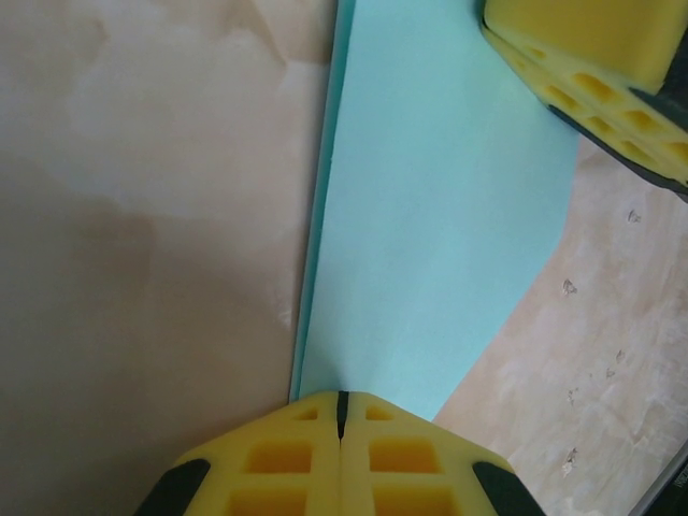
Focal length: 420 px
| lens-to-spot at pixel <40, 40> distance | 5.1 cm. |
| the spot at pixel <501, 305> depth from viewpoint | 12.7 cm. |
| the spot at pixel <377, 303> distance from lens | 9.5 cm. |
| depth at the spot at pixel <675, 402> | 29.5 cm. |
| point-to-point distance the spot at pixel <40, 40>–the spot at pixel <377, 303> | 7.3 cm. |
